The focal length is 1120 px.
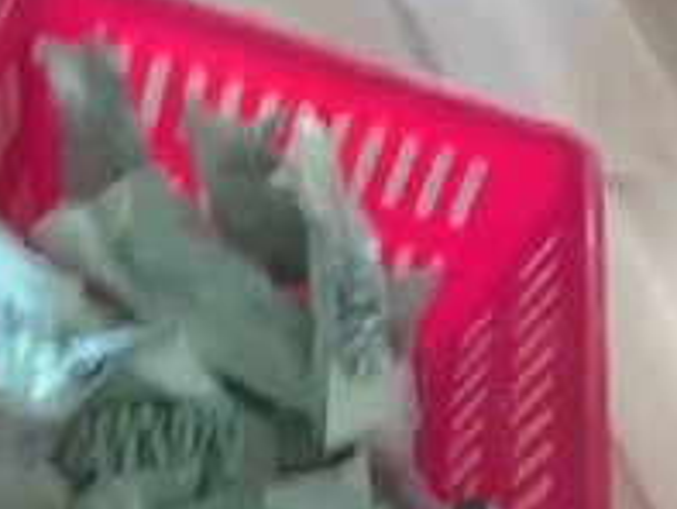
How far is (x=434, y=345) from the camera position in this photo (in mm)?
235

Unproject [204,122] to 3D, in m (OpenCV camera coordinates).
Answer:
(-0.023, -0.023, 0.211)

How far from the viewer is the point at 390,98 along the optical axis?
21.4cm

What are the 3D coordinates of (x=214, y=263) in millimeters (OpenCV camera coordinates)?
(-21, 2, 199)

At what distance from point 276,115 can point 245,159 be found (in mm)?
12

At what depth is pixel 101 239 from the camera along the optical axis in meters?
0.196

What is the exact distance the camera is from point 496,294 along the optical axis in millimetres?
227

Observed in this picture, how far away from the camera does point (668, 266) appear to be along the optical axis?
29.0 cm

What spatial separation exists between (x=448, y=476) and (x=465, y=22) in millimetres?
171

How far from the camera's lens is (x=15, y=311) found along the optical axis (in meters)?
0.155

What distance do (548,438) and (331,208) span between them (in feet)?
0.196

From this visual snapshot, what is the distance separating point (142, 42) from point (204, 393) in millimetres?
69

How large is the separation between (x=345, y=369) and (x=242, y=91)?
0.194 feet

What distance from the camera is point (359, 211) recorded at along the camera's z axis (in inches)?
8.45

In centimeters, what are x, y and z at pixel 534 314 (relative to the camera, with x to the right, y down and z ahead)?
(3.7, 1.1, 20.6)

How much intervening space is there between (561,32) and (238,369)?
202mm

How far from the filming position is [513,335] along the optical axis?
211 mm

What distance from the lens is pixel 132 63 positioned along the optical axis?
21.3 cm
